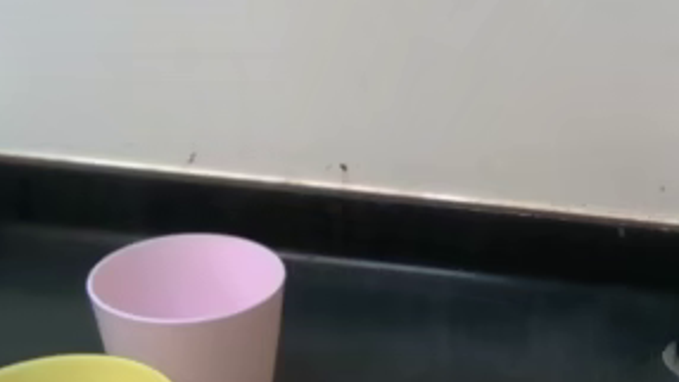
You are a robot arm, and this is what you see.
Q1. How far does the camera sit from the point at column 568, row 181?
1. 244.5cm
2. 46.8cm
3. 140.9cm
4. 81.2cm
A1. 2

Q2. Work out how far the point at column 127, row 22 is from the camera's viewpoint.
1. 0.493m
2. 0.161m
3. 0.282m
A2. 1

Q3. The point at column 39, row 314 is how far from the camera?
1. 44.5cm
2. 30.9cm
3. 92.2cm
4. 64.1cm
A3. 1

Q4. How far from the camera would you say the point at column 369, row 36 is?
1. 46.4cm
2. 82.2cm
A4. 1

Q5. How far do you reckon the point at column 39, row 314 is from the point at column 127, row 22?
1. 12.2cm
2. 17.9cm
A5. 2

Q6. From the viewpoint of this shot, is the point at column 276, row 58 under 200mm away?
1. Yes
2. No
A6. 2

